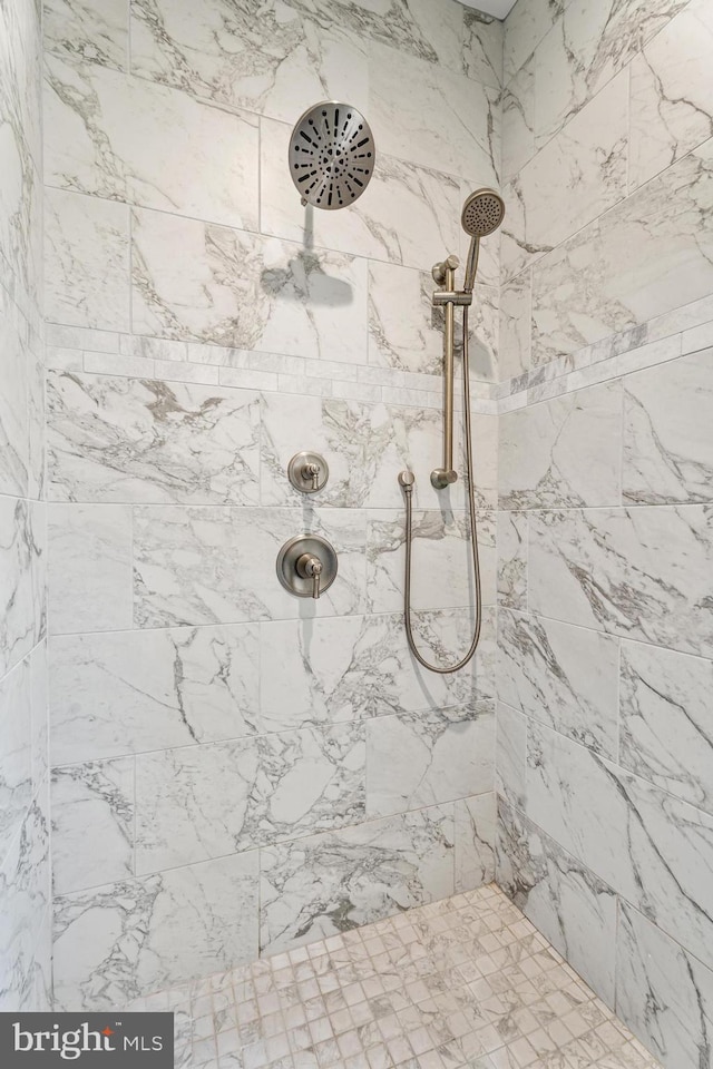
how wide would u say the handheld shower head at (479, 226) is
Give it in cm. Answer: I'd estimate 8 cm.
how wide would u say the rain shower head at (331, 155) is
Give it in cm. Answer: I'd estimate 23 cm.
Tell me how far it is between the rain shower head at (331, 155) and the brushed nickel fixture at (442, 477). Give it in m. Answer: About 0.76 m apart.
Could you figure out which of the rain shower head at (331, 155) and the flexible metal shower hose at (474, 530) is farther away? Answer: The flexible metal shower hose, it's more distant.
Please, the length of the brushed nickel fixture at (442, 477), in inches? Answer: My estimate is 46 in.
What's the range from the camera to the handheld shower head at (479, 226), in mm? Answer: I'd estimate 1357 mm.
